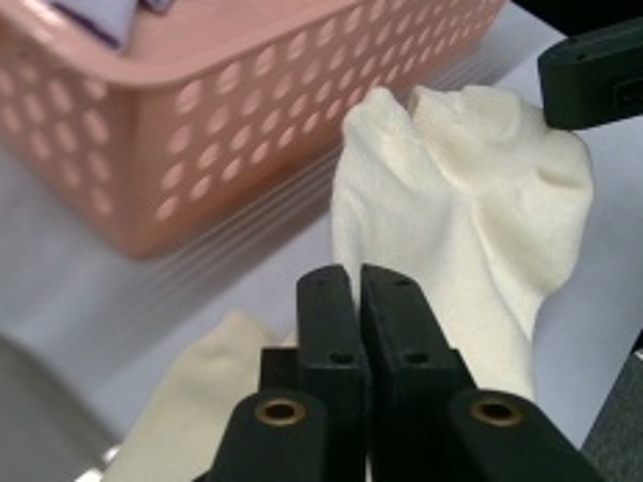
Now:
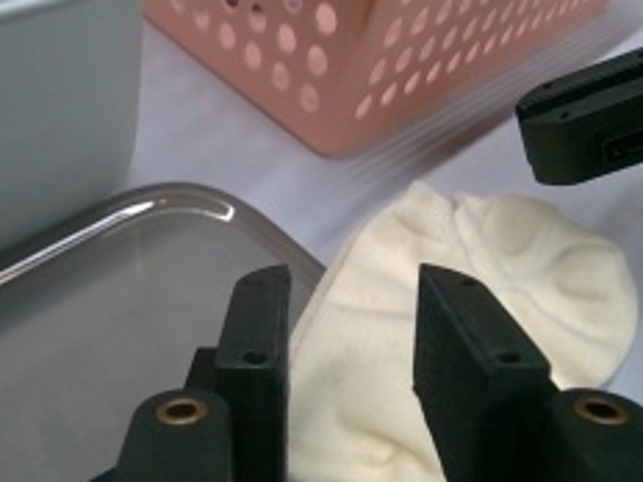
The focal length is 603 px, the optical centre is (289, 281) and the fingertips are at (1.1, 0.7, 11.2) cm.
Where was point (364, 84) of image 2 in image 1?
[157, 191]
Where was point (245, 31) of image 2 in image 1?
[26, 119]
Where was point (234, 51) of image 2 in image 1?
[21, 135]
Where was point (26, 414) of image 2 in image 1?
out of view
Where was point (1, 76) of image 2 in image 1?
out of view
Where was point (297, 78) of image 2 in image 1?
[86, 178]
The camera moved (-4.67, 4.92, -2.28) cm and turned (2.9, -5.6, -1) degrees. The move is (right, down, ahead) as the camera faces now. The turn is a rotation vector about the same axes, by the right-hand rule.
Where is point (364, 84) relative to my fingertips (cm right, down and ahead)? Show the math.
Match in image 1: (157, 191)
Lens distortion: small
Corrected for the turn = (157, 191) rotated by (-2.9, 5.6, 1) degrees = (220, 221)
Shift in x = 220 − 364 = -144 px
Pixels from centre = 220 − 289 = -69 px
Depth = (focal length × move right − pixels from centre × move ahead) ÷ shift = (603 × (-4.67) − (-69) × (-2.28)) ÷ (-144) = (-2816.01 − 157.32) ÷ (-144) = -2973.33 ÷ (-144) = 20.6 cm
Right of the camera = (x − centre x) × depth ÷ focal length = (364 − 289) × 20.6 ÷ 603 = 2.6 cm
Down from the camera = (y − centre y) × depth ÷ focal length = (84 − 281) × 20.6 ÷ 603 = -6.7 cm
Offset = (right, down, depth) − fingertips = (2.6, -6.7, 20.6) − (1.1, 0.7, 11.2) = (1.5, -7.4, 9.4) cm
If I closed now, would that point be between the fingertips? no
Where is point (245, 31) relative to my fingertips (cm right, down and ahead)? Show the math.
Match in image 1: (26, 119)
Lens distortion: small
Corrected for the turn = (26, 119) rotated by (-2.9, 5.6, 1) degrees = (99, 153)
Shift in x = 99 − 245 = -146 px
Pixels from centre = 99 − 289 = -190 px
Depth = (focal length × move right − pixels from centre × move ahead) ÷ shift = (603 × (-4.67) − (-190) × (-2.28)) ÷ (-146) = (-2816.01 − 433.2) ÷ (-146) = -3249.21 ÷ (-146) = 22.3 cm
Right of the camera = (x − centre x) × depth ÷ focal length = (245 − 289) × 22.3 ÷ 603 = -1.6 cm
Down from the camera = (y − centre y) × depth ÷ focal length = (31 − 281) × 22.3 ÷ 603 = -9.2 cm
Offset = (right, down, depth) − fingertips = (-1.6, -9.2, 22.3) − (1.1, 0.7, 11.2) = (-2.7, -9.9, 11.1) cm
If I closed now, would that point be between the fingertips? no
